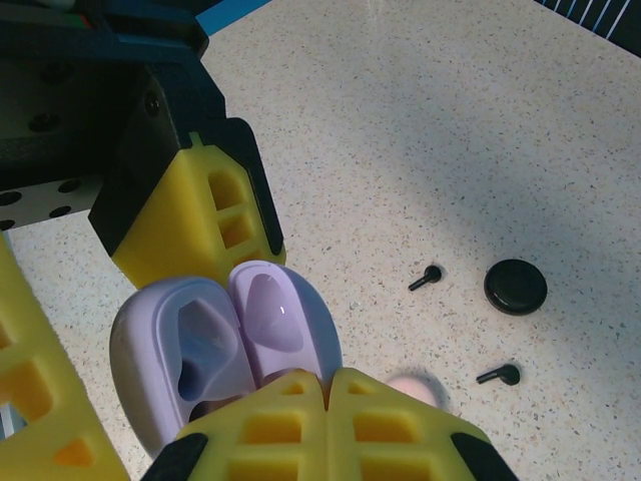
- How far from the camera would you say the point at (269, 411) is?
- Around 7.1 cm.
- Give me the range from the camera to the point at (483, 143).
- 41.4 cm.
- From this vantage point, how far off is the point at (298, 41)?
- That's 53.3 cm.
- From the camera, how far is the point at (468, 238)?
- 37.0 cm or so.
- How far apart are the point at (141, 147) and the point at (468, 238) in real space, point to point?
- I get 32.7 cm.
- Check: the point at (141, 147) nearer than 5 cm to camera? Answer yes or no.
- no
